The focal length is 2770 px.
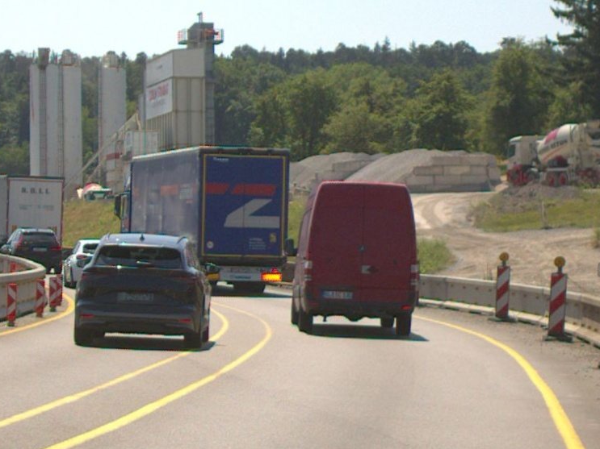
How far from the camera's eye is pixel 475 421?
2486 cm

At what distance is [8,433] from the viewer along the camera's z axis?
20.6 metres

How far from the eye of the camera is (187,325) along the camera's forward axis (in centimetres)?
3795

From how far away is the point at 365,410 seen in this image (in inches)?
1019

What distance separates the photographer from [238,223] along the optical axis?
77013mm

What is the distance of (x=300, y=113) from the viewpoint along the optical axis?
7728 cm

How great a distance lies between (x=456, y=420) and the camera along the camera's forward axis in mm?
24882

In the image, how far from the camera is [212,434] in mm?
21353
